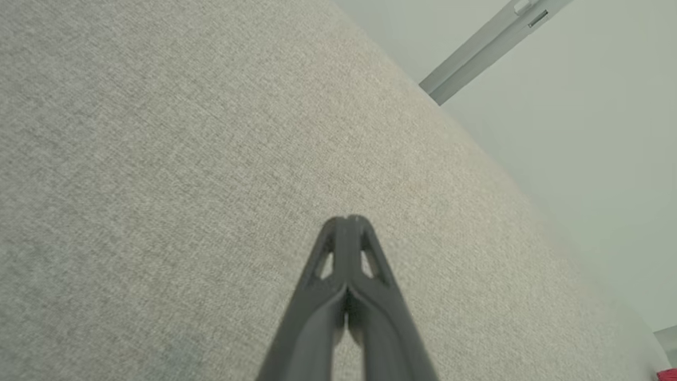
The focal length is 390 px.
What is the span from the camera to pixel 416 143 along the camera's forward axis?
13.06 inches

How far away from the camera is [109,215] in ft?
0.471

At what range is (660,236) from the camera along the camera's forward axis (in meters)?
0.881

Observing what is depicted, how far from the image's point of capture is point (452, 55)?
732 millimetres

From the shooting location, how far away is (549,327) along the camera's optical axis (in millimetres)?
310

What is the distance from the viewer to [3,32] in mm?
152

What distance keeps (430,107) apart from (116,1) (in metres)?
0.311

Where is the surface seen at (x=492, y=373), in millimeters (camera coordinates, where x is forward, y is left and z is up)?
(234, -97, -113)

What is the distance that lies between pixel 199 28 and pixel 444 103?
0.656 meters

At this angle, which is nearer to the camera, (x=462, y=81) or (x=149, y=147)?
(x=149, y=147)

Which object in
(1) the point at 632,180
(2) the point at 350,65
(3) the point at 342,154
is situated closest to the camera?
(3) the point at 342,154

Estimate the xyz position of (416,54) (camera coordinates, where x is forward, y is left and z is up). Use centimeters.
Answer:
(74.7, -15.2, 26.0)

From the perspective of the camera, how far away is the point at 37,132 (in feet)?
0.463

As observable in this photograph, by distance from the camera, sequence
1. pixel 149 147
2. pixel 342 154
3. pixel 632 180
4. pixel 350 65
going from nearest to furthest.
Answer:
pixel 149 147
pixel 342 154
pixel 350 65
pixel 632 180

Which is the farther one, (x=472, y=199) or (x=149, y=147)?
(x=472, y=199)

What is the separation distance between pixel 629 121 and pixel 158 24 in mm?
854

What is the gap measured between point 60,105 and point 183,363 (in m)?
0.111

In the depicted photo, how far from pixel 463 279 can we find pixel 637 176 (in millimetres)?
779

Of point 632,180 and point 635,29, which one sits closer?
point 635,29

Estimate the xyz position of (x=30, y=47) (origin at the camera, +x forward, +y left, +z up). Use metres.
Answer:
(0.155, 0.125, 0.058)

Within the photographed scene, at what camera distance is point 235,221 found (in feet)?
0.572

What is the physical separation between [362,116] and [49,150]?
203 millimetres

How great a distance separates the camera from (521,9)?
661 millimetres
